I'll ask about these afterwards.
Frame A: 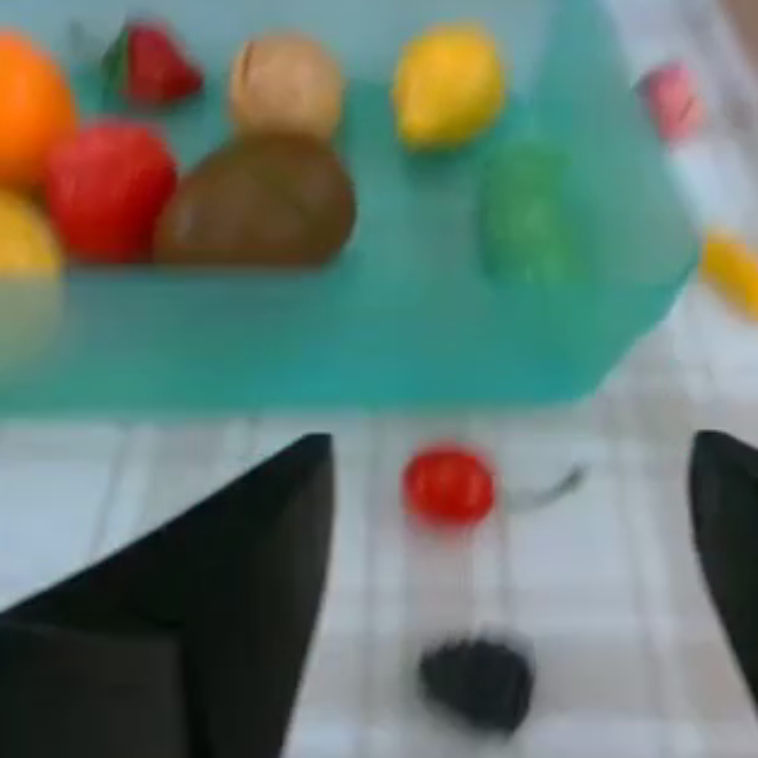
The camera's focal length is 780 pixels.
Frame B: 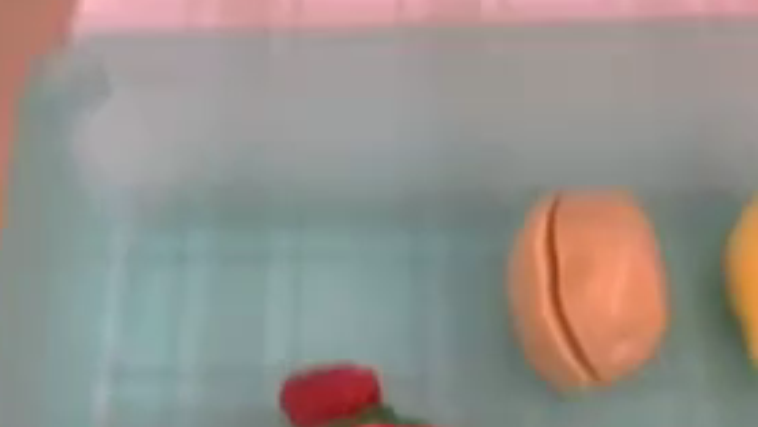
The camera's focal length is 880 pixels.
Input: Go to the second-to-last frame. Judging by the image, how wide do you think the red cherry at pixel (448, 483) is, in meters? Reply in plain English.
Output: Maybe 0.024 metres.
